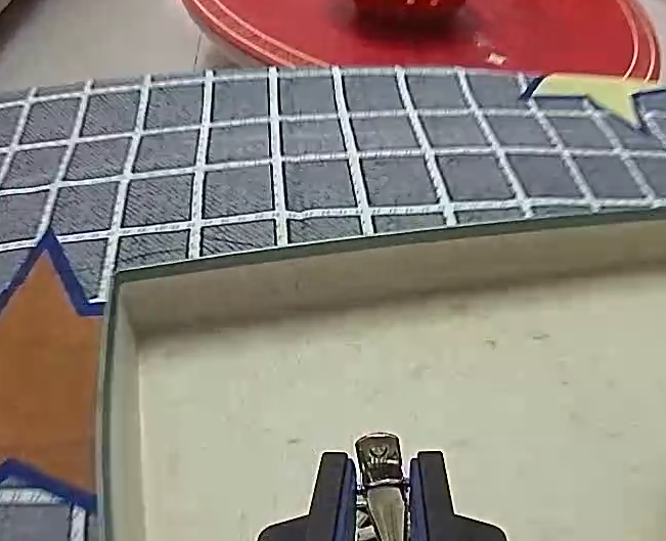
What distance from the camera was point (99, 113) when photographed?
0.357m

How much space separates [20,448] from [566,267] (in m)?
0.233

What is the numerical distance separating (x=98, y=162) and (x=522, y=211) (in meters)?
0.222

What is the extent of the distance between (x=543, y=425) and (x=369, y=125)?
0.198 m

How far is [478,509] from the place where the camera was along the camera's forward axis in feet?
0.632

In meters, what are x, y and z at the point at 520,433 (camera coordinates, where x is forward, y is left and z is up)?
(0.213, -0.066, -0.058)

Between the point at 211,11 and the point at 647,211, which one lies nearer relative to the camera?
the point at 647,211

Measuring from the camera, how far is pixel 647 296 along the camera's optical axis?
0.258 metres

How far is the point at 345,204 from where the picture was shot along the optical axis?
297 millimetres

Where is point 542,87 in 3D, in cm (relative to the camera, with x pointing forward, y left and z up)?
(38.3, -13.4, 12.1)

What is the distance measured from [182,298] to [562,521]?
157 millimetres

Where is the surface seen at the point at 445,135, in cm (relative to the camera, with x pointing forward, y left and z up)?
(34.1, -6.1, 7.5)

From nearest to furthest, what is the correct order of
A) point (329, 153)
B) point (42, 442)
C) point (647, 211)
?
point (42, 442)
point (647, 211)
point (329, 153)

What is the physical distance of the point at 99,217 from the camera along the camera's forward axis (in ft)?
0.959

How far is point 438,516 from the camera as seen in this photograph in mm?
90

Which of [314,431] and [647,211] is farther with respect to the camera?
[647,211]

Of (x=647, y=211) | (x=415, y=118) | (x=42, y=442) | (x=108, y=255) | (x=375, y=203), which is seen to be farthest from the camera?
(x=415, y=118)

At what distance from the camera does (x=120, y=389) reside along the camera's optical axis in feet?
0.661

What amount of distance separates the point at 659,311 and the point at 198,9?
66.3 centimetres

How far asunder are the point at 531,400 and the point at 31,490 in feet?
0.611

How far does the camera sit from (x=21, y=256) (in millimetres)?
274

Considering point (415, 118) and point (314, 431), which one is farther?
point (415, 118)

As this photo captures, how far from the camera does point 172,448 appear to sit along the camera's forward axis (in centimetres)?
20.9
